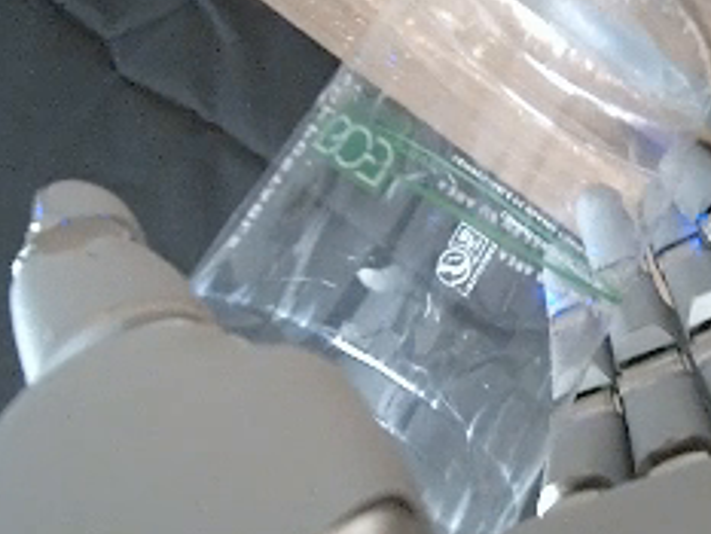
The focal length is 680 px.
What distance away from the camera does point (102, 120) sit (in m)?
0.612

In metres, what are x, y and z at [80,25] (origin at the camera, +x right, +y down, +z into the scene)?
(-0.208, -0.180, 0.650)

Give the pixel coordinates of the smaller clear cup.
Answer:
(462, 178)

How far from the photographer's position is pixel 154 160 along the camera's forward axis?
579 mm

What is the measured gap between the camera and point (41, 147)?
63.2 centimetres

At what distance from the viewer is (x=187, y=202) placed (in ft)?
1.818

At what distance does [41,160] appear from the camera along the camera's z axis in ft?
2.063

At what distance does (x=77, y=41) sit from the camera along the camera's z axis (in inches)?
25.48

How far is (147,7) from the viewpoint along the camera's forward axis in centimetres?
62.6

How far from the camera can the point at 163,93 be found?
59.4cm
